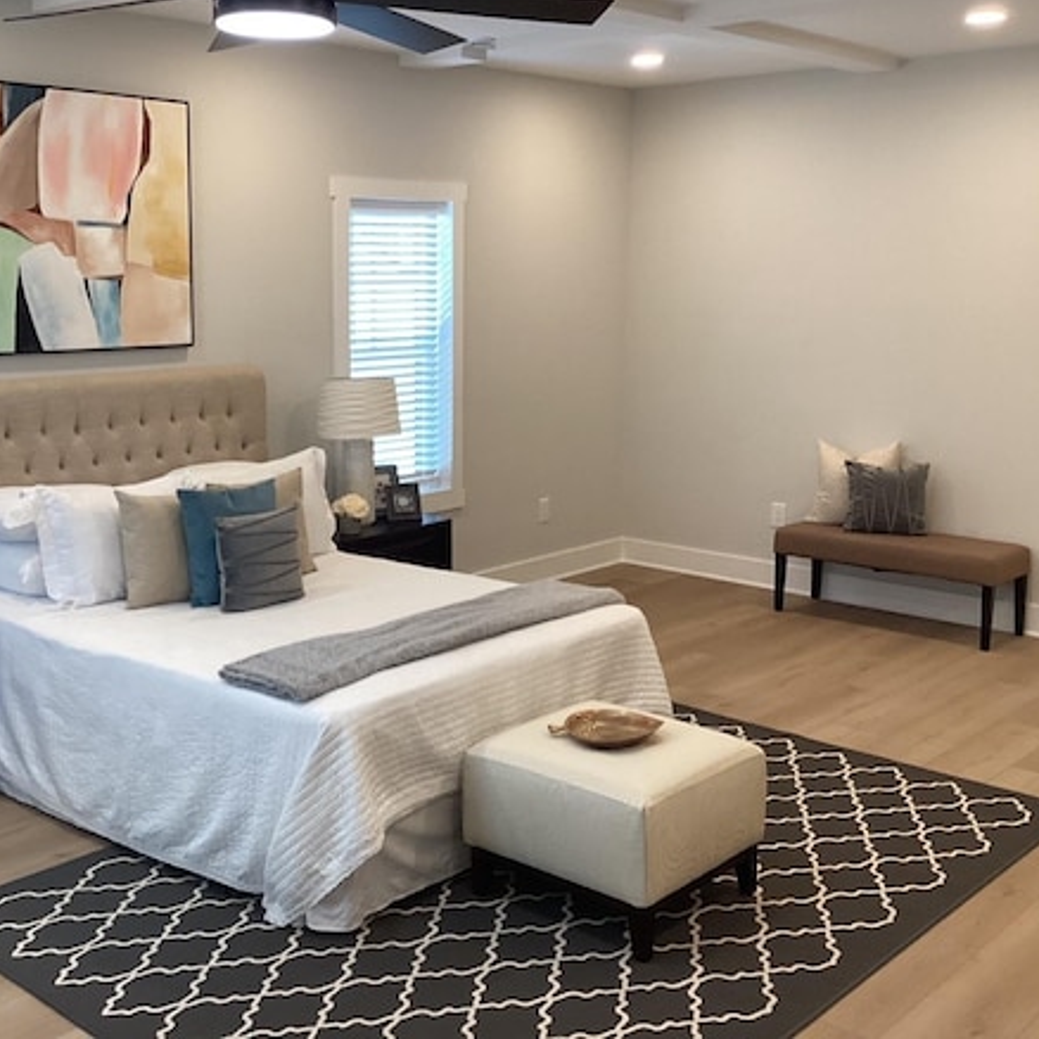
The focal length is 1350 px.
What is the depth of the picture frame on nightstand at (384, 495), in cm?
581.4
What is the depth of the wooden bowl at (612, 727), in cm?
350.0
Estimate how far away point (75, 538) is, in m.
4.36
